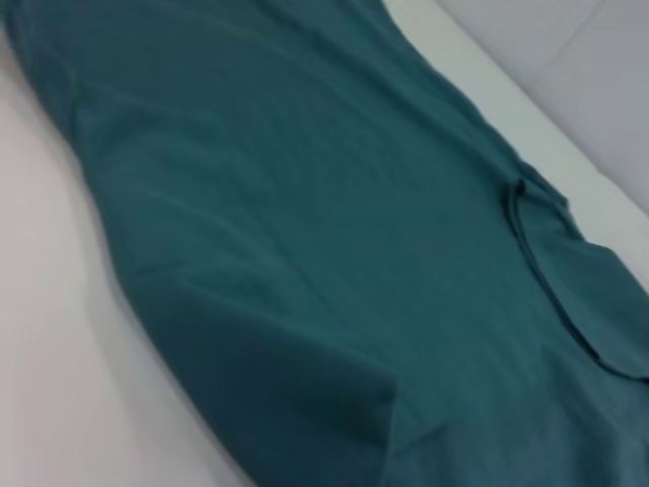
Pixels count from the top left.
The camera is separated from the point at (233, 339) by 224 millimeters.
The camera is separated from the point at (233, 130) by 347 millimeters.
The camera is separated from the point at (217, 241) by 264 millimeters.
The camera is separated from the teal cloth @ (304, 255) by 300 millimeters.
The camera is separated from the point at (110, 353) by 202 millimeters.
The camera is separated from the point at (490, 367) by 326 millimeters.
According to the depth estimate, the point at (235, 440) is 216 millimeters from the camera.
